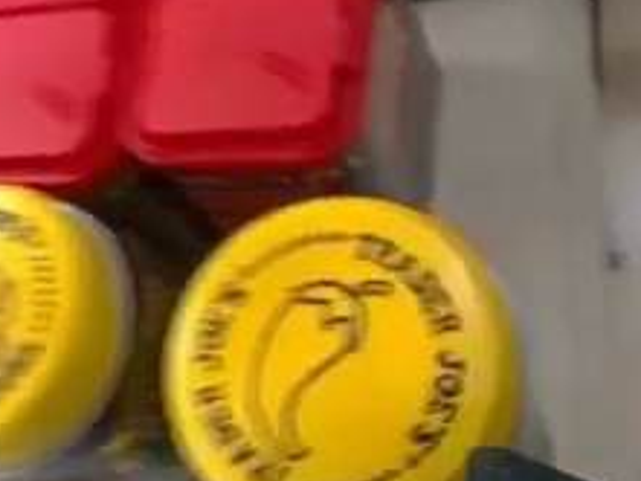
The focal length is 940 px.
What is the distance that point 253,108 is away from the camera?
0.592 feet

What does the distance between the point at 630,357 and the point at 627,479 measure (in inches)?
1.30

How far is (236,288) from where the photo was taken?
139 millimetres

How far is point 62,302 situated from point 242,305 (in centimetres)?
3.1

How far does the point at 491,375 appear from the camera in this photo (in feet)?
0.415

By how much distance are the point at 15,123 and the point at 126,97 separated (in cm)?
2.5

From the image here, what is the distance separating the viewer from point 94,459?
0.163 m

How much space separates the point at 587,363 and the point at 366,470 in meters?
0.119

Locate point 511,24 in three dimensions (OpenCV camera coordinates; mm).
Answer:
(48, -56, 264)

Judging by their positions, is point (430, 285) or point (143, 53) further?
point (143, 53)

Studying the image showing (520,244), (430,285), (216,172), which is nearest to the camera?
(430,285)

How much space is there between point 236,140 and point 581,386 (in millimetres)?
104

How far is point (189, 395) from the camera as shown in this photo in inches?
5.31

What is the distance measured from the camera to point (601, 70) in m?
0.302

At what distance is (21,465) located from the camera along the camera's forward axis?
0.149m

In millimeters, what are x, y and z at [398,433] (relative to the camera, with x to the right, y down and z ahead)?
(10, 25, 125)

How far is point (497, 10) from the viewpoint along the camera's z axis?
26.6 cm

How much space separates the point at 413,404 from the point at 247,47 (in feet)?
0.286

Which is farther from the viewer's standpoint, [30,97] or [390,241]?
[30,97]

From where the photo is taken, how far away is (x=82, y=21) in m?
0.198

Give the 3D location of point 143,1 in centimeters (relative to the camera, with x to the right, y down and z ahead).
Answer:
(-3.8, -5.0, 20.0)

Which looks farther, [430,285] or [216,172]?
[216,172]

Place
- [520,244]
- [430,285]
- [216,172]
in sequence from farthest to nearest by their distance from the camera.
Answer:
[520,244], [216,172], [430,285]
